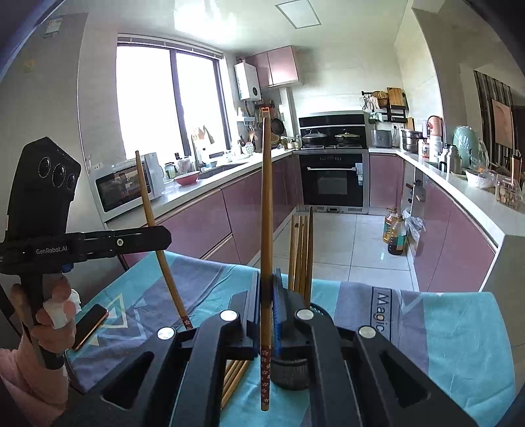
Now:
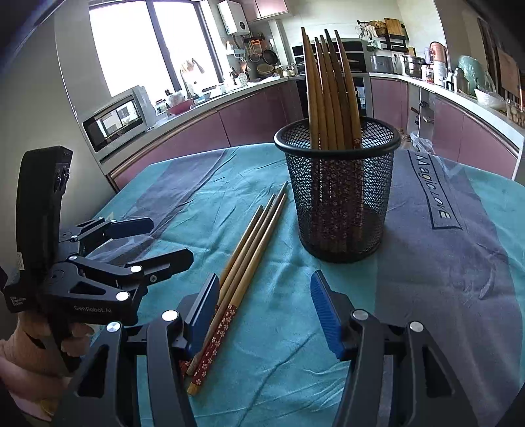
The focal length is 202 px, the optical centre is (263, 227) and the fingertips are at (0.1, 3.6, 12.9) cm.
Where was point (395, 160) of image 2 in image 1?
[355, 305]
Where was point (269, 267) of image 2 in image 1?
[245, 386]
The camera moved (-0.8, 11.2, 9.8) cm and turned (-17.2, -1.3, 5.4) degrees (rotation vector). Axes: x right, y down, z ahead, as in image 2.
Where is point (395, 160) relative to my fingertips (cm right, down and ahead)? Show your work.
In image 1: (355, 305)
Lens distortion: too large to triangulate
Depth by eye ≈ 23.0 cm
Right of the camera ≈ 18.8 cm
Down from the camera ≈ -9.5 cm
Offset = (right, down, depth) - fingertips = (18.8, -9.5, 23.0) - (0.1, 3.6, 12.9) = (18.7, -13.1, 10.1) cm
Between the fingers? no
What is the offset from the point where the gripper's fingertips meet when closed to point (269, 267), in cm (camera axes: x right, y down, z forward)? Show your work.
In image 1: (245, 386)
Lens distortion: too large to triangulate
Depth by eye ≈ 17.4 cm
Right of the camera = (x - centre x) × depth / focal length = (269 - 263) × 17.4 / 202 = 0.5 cm
Down from the camera = (y - centre y) × depth / focal length = (267 - 227) × 17.4 / 202 = 3.4 cm
Offset = (right, down, depth) - fingertips = (0.5, 3.4, 17.4) - (0.1, 3.6, 12.9) = (0.4, -0.2, 4.5) cm
Between the fingers? no
